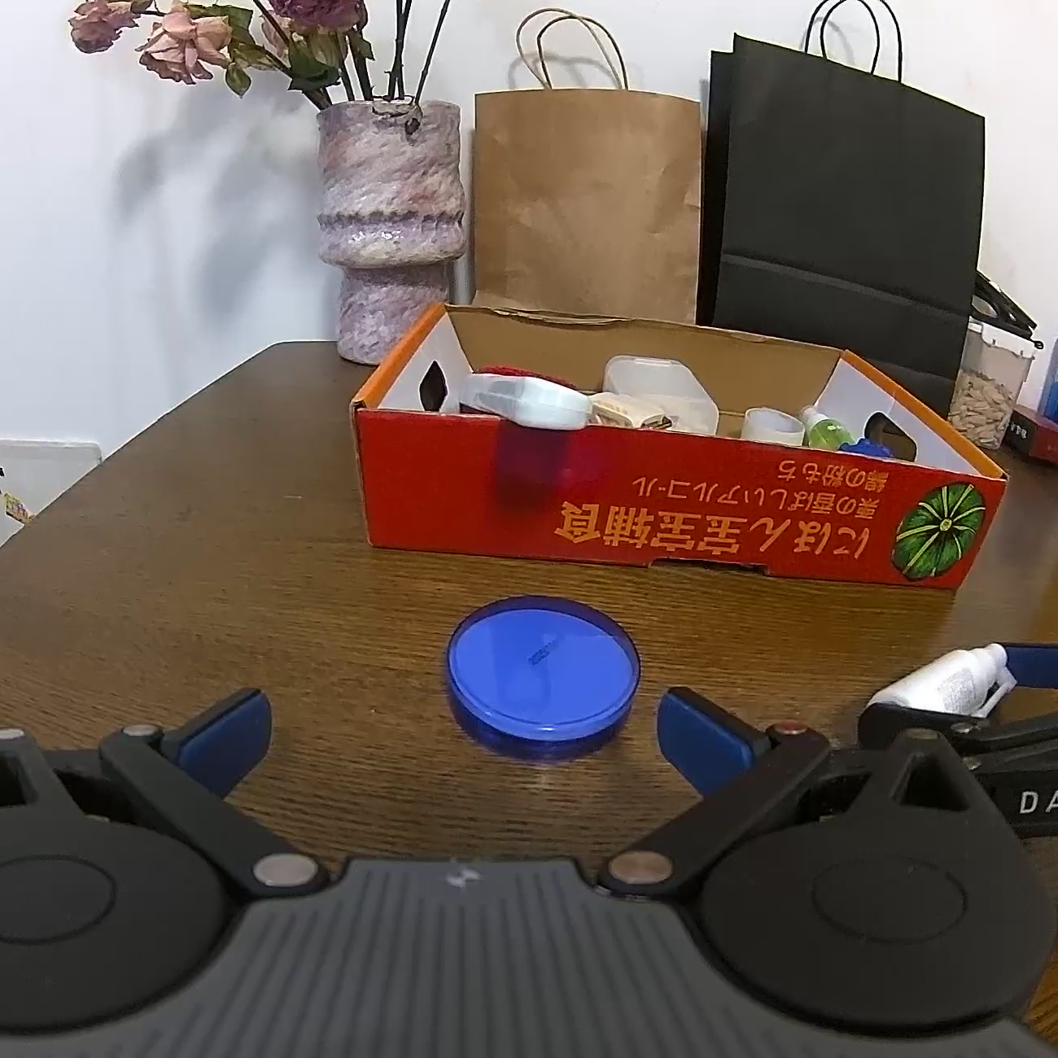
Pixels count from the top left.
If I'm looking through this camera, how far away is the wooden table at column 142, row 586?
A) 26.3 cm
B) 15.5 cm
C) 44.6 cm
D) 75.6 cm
A
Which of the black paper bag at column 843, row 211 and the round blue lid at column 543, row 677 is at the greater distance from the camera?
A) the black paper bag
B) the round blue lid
A
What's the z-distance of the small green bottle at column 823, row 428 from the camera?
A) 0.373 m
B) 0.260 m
A
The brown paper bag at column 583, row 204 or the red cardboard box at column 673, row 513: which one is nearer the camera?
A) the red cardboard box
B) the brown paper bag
A
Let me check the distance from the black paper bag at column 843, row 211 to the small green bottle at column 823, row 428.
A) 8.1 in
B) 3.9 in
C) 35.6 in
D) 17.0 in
A
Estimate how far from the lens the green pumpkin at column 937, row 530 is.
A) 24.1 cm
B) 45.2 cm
A
